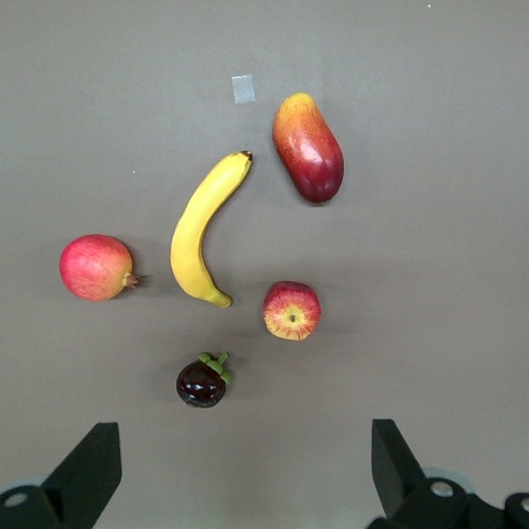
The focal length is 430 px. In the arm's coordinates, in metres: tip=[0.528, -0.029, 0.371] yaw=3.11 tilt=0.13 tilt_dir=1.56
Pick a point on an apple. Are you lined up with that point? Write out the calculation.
Apple: pixel (291, 309)
Going straight down, the gripper lands at: (266, 253)
Offset right in the picture ≈ 0.029 m
Offset up in the picture ≈ -0.053 m
Picture right, in the arm's axes = (cos(yaw), sin(yaw)) = (cos(3.11), sin(3.11)) = (-1.000, 0.032)
Picture up, in the arm's axes = (-sin(yaw), cos(yaw)) = (-0.032, -1.000)
Move = offset right × picture right + offset up × picture up = 0.029 × (-1.000, 0.032) + (-0.053) × (-0.032, -1.000) = (-0.027, 0.054) m
New position = tip + move = (0.528, -0.029) + (-0.027, 0.054) = (0.501, 0.025) m
Distance to move = √((-0.027)² + 0.054²) = 0.060 m
Lined up (within 0.02 m)? 0.060 ≥ 0.02, so no
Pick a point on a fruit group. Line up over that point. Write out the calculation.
Fruit group: pixel (202, 385)
Going straight down, the gripper lands at: (266, 253)
Offset right in the picture ≈ -0.080 m
Offset up in the picture ≈ -0.152 m
Picture right, in the arm's axes = (cos(yaw), sin(yaw)) = (cos(3.11), sin(3.11)) = (-1.000, 0.032)
Picture up, in the arm's axes = (-sin(yaw), cos(yaw)) = (-0.032, -1.000)
Move = offset right × picture right + offset up × picture up = -0.080 × (-1.000, 0.032) + (-0.152) × (-0.032, -1.000) = (0.085, 0.149) m
New position = tip + move = (0.528, -0.029) + (0.085, 0.149) = (0.613, 0.120) m
Distance to move = √(0.085² + 0.149²) = 0.172 m
Lined up before the move (within 0.02 m)? 0.172 ≥ 0.02, so no
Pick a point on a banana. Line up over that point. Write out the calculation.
Banana: pixel (202, 230)
Going straight down, the gripper lands at: (266, 253)
Offset right in the picture ≈ -0.074 m
Offset up in the picture ≈ 0.034 m
Picture right, in the arm's axes = (cos(yaw), sin(yaw)) = (cos(3.11), sin(3.11)) = (-1.000, 0.032)
Picture up, in the arm's axes = (-sin(yaw), cos(yaw)) = (-0.032, -1.000)
Move = offset right × picture right + offset up × picture up = -0.074 × (-1.000, 0.032) + 0.034 × (-0.032, -1.000) = (0.073, -0.036) m
New position = tip + move = (0.528, -0.029) + (0.073, -0.036) = (0.601, -0.065) m
Distance to move = √(0.073² + (-0.036)²) = 0.081 m
Lined up before the move (within 0.02 m)? 0.081 ≥ 0.02, so no
